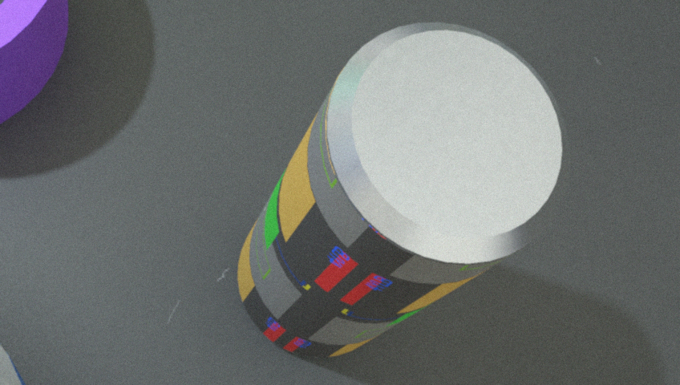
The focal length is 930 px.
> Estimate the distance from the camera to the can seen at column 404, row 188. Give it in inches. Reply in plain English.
The can seen at column 404, row 188 has a depth from the camera of 7.1 inches.
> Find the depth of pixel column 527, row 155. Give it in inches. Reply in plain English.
The z-distance from the camera to pixel column 527, row 155 is 7.4 inches.
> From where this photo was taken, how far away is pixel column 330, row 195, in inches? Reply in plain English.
In this image, the depth of pixel column 330, row 195 is roughly 7.4 inches.
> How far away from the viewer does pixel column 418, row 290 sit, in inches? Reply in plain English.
Relative to the camera, pixel column 418, row 290 sits at a depth of 8.1 inches.
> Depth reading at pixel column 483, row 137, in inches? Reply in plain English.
The camera sees pixel column 483, row 137 at a depth of 7.4 inches.
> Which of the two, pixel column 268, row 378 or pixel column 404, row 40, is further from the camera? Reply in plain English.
From the camera's viewpoint, the farther of pixel column 268, row 378 and pixel column 404, row 40 is pixel column 268, row 378.
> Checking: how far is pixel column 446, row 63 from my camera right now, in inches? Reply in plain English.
Pixel column 446, row 63 appears at a camera distance of 7.5 inches.
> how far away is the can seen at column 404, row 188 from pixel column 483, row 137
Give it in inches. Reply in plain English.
The segment joining pixel column 483, row 137 and the can seen at column 404, row 188 has a length of 0.8 inches.
